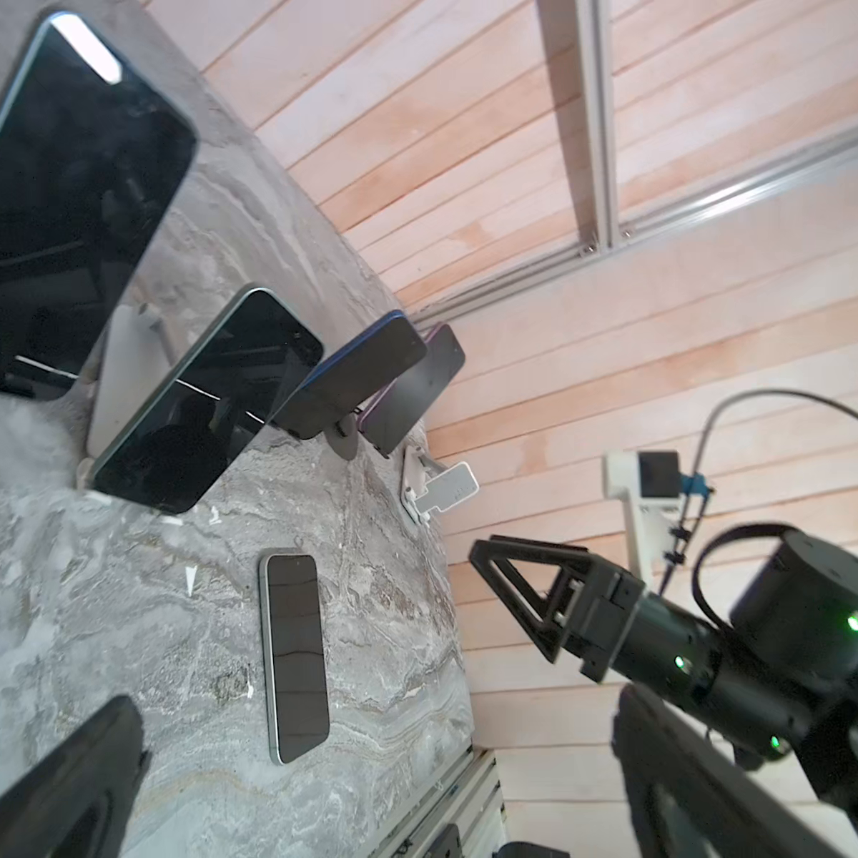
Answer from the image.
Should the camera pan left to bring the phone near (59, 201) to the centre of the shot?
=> yes
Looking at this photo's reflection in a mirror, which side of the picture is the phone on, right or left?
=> right
